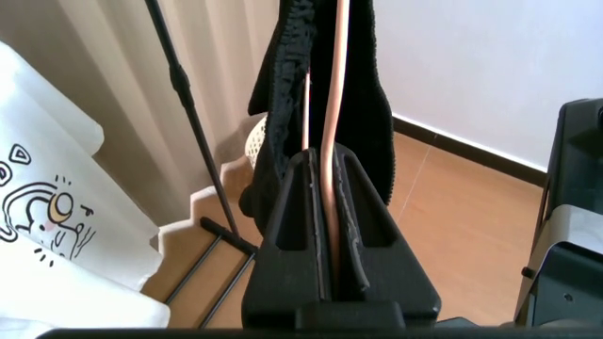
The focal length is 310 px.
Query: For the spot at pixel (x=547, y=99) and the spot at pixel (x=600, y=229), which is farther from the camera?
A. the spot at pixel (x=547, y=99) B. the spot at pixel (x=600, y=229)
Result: A.
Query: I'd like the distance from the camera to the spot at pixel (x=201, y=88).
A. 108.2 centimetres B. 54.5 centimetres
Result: A.
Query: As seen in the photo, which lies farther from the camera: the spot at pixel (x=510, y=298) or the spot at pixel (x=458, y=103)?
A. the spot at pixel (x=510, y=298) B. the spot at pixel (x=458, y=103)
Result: B.
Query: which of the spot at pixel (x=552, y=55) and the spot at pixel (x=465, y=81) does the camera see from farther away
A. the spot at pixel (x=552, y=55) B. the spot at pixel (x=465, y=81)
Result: B.
